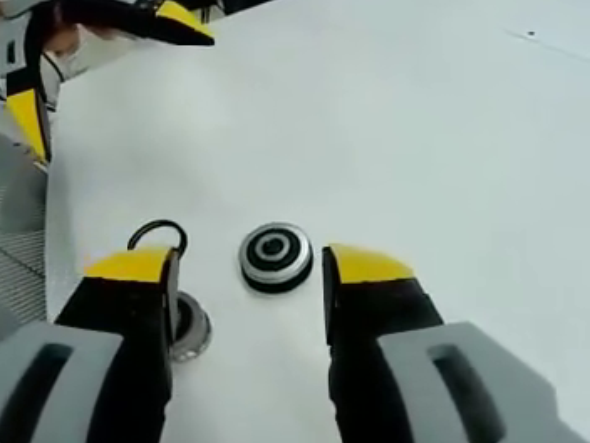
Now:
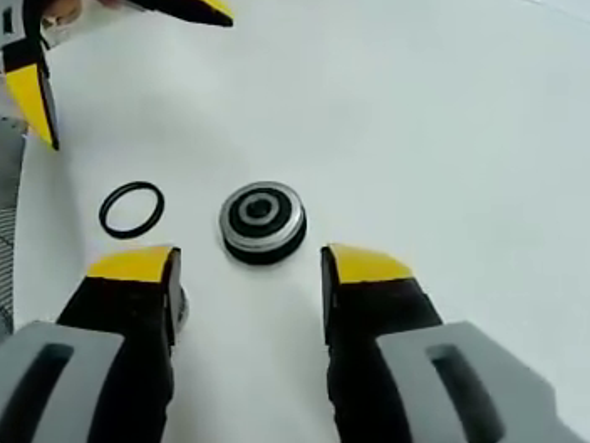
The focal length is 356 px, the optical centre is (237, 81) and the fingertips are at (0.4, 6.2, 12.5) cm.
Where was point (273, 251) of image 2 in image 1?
[285, 282]
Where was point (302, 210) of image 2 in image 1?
[310, 248]
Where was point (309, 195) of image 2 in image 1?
[316, 226]
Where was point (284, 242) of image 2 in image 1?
[294, 274]
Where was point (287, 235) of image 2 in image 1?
[297, 269]
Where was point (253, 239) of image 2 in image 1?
[268, 272]
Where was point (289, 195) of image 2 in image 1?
[298, 234]
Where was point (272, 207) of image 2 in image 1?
[284, 245]
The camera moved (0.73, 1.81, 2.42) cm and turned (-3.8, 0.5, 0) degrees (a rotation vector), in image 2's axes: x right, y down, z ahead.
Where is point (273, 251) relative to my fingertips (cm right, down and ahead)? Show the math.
Match in image 1: (285, 282)
Lens distortion: too large to triangulate
Depth by eye ≈ 15.2 cm
Right of the camera ≈ 1.7 cm
Down from the camera ≈ 7.9 cm
From the fingertips = (right, down, depth) − fingertips = (1.7, 7.9, 15.2) − (0.4, 6.2, 12.5) = (1.3, 1.7, 2.7) cm
Is that point where the fingertips would close? no
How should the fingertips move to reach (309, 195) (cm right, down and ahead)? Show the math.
Match in image 1: (316, 226)
Lens distortion: too large to triangulate
Depth by eye ≈ 18.9 cm
Right of the camera ≈ 4.0 cm
Down from the camera ≈ 6.4 cm
From the fingertips = (right, down, depth) − fingertips = (4.0, 6.4, 18.9) − (0.4, 6.2, 12.5) = (3.6, 0.2, 6.4) cm
Is that point where the fingertips would close? no
